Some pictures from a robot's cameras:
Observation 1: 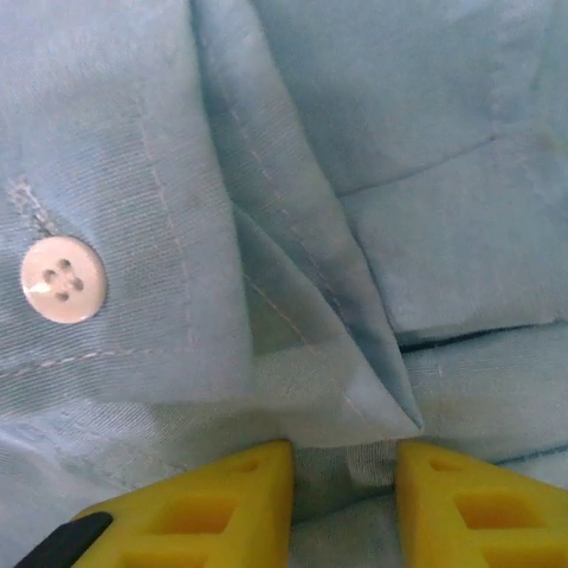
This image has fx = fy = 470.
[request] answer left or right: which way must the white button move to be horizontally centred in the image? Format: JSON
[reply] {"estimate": "right"}
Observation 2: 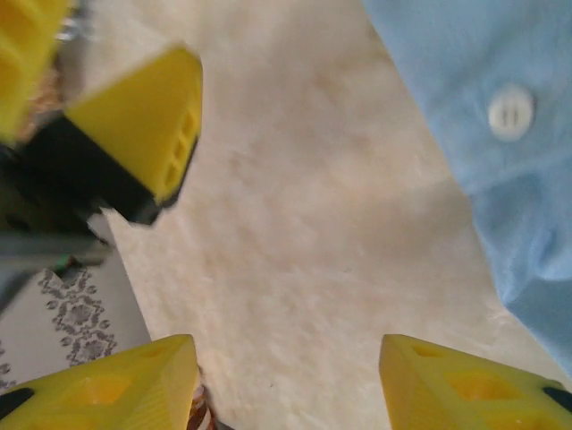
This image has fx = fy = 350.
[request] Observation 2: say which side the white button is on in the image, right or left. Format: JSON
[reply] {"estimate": "right"}
